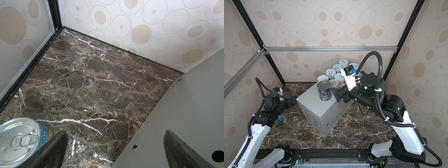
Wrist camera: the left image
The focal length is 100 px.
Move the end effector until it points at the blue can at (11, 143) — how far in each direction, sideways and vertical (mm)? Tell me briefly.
198 millimetres left and 97 millimetres down to line up with the blue can at (11, 143).
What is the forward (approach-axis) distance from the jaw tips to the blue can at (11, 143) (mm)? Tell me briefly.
59 millimetres more.
